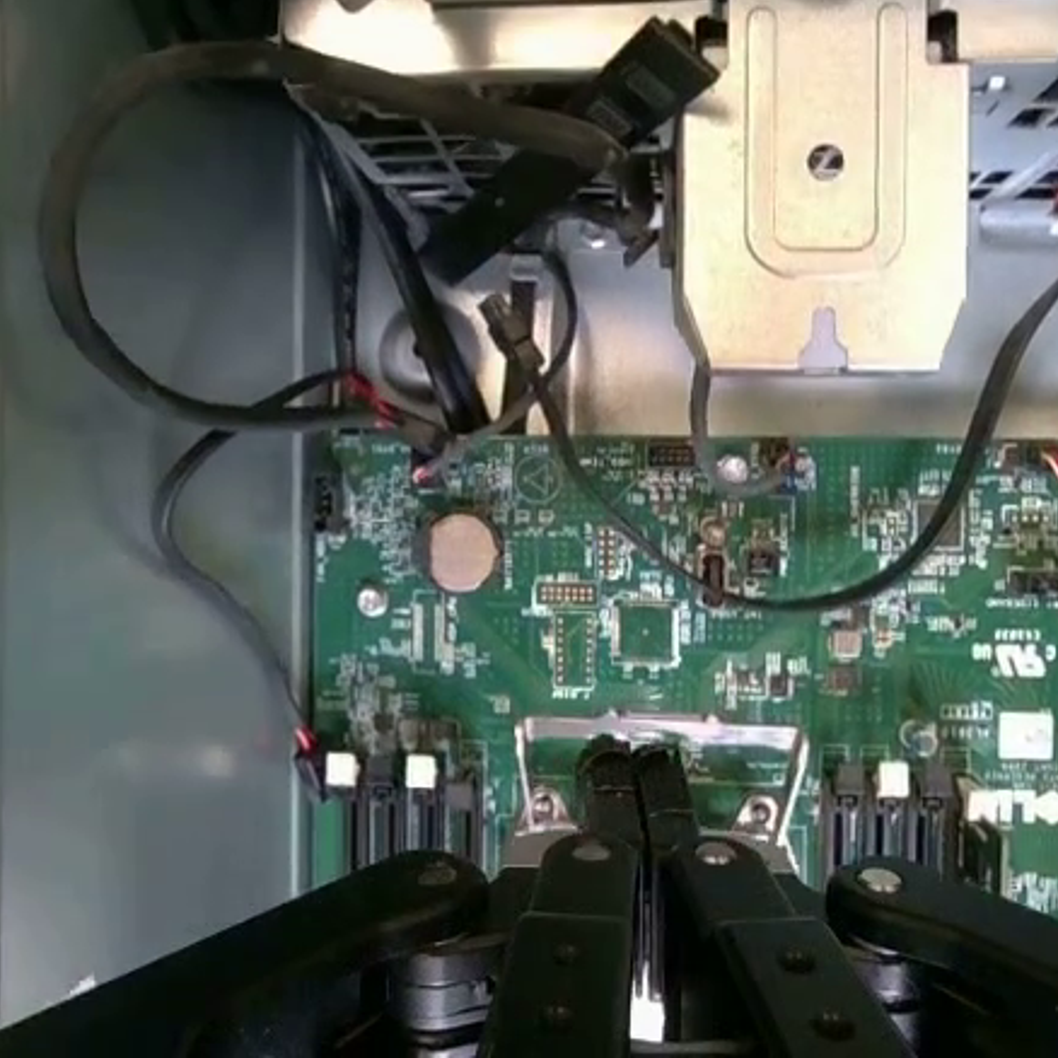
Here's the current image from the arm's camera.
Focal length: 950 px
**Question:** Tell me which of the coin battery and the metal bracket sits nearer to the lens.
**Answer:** metal bracket

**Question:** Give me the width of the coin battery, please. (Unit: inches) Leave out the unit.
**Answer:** 0.7

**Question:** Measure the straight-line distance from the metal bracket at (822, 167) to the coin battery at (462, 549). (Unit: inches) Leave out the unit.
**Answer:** 5.1

